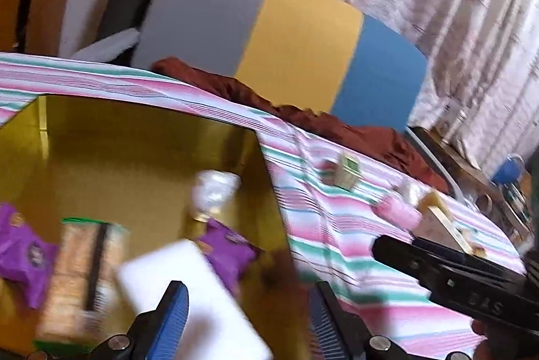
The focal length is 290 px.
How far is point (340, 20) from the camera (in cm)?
84.6
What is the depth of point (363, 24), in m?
0.86
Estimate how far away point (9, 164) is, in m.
0.22
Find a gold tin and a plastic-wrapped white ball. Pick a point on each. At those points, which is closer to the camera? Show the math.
Gold tin: pixel (143, 127), depth ≈ 30.8 cm
Plastic-wrapped white ball: pixel (215, 185), depth ≈ 24.9 cm
Compare the depths: 24.9 < 30.8
Closer: plastic-wrapped white ball
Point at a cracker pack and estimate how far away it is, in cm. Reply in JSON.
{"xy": [82, 272], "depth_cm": 15.7}
